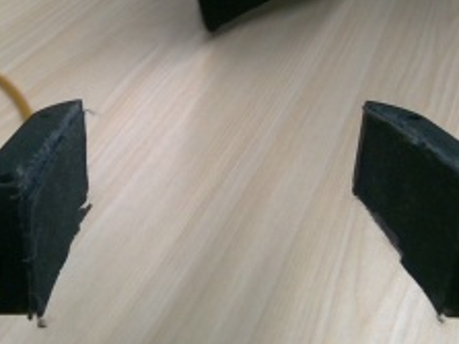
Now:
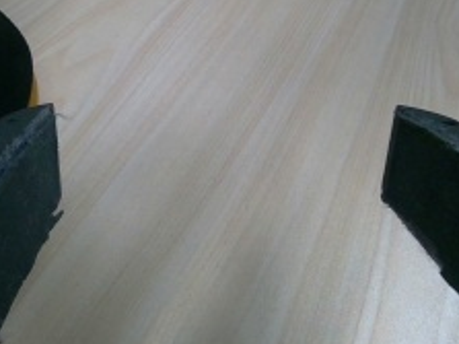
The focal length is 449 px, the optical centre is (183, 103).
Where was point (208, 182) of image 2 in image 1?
[163, 259]
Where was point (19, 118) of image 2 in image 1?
on the gripper
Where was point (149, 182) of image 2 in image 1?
[105, 257]
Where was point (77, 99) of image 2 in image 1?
hidden
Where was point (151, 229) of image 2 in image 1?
[103, 308]
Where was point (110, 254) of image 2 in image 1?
[61, 334]
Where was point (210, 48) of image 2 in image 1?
[177, 111]
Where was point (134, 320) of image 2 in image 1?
out of view
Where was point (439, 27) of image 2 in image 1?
[401, 95]
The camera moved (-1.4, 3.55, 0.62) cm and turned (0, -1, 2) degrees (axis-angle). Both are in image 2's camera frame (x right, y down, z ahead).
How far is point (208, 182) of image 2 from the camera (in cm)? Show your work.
Same point in image 1: (163, 259)
Lens distortion: small
Without the rotation = (163, 259) rotated by (0, 1, -2) degrees = (176, 259)
Disparity in y = 259 − 182 = 77 px
Pixels from centre = 259 − 103 = 156 px
Depth = (focal length × move down − pixels from centre × move ahead) / disparity = (449 × 3.55 − 156 × 0.62) / 77 = (1593.95 − 96.72) / 77 = 1497.23 / 77 = 19.4 cm
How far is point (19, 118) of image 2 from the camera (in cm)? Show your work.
Same point in image 1: it moves with the camera, so can't triangulate
Estimated depth ≈ 9.3 cm
